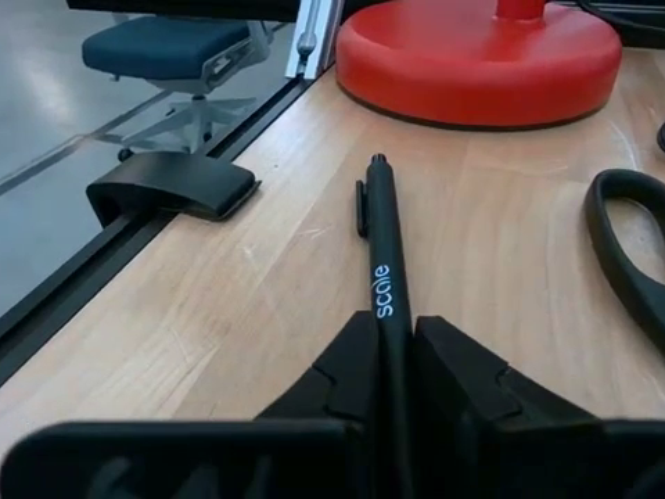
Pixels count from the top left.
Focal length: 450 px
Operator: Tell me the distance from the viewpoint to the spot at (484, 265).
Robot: 13.3 centimeters
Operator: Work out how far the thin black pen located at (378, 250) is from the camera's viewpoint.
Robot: 12.4 centimeters
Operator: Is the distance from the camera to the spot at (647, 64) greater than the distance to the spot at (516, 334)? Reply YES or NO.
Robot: YES
